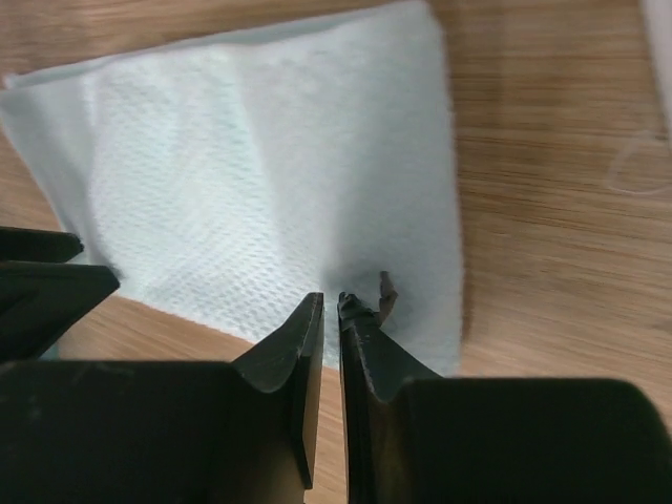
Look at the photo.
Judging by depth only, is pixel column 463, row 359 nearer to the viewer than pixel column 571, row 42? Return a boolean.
False
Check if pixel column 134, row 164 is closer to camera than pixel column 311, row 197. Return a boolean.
False
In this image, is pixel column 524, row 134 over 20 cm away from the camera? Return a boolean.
False
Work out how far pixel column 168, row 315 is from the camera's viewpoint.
27.1 cm.
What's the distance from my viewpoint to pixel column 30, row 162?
22.3 cm.
